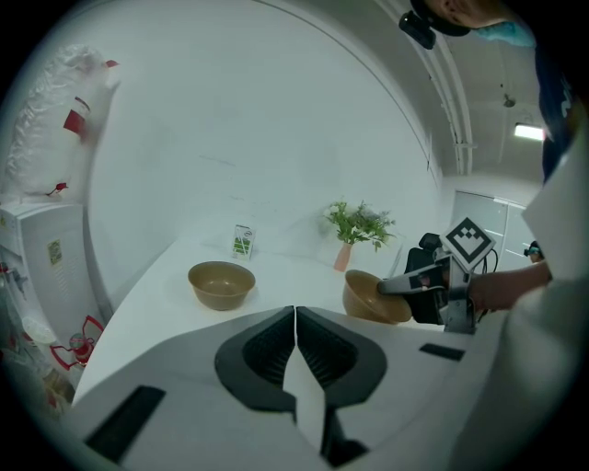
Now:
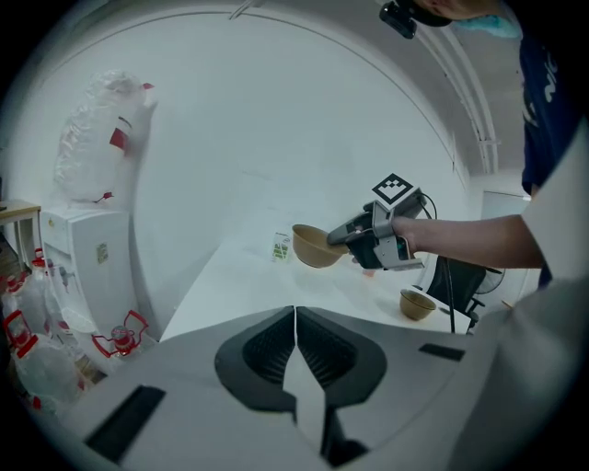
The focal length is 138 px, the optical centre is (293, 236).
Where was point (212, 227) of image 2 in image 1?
[167, 219]
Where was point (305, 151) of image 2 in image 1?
[273, 136]
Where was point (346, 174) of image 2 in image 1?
[318, 163]
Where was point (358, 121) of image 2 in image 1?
[335, 110]
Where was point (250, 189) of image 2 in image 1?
[210, 176]
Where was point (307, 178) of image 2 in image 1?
[275, 165]
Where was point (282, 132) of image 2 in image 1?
[249, 114]
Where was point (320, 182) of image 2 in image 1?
[289, 170]
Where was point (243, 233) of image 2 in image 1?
[201, 225]
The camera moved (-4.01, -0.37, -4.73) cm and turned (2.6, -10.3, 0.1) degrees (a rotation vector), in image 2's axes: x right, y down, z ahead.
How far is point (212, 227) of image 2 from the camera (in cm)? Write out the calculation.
Same point in image 1: (167, 219)
Lens distortion: too large to triangulate
Depth by eye ~ 49.9 cm
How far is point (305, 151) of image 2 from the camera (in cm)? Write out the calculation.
Same point in image 1: (273, 136)
Lens distortion: too large to triangulate
Depth by eye ~ 53.7 cm
